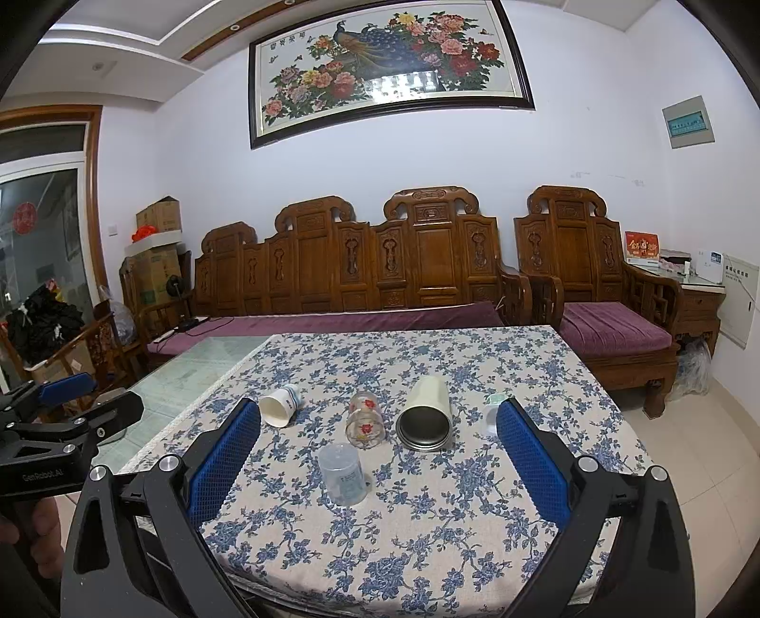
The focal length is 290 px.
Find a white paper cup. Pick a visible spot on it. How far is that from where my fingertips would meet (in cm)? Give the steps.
Where the fingertips would meet: at (380, 401), depth ≈ 12.9 cm
White paper cup: at (280, 404), depth ≈ 52.7 cm
Ahead = object depth - fingertip depth = 52.7 - 12.9 = 39.8 cm
Right of the fingertips ≈ -18.9 cm
Down from the fingertips ≈ 12.6 cm
Straight-line distance = √(ahead² + right² + down²) = √(39.8² + (-18.9)² + 12.6²) = 45.8 cm
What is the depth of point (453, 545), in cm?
27.1
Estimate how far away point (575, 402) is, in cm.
48.1
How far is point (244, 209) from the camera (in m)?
1.780
